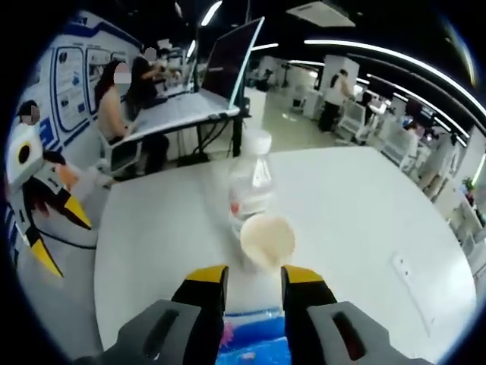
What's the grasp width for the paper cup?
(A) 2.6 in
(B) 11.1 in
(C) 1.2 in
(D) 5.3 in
A
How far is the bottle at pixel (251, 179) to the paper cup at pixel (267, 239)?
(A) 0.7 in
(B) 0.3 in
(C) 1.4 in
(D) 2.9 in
D
